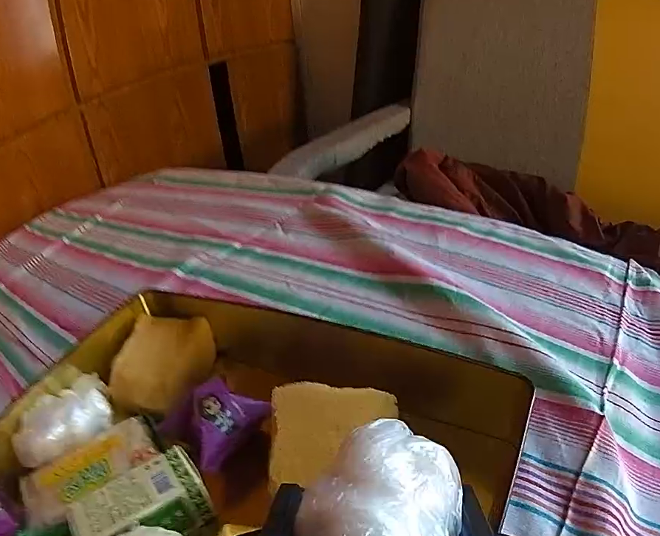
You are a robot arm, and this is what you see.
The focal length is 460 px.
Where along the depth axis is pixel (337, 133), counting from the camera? 83.3 cm
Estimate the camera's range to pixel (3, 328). 41.0 cm
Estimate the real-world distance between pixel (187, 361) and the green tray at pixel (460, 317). not in view
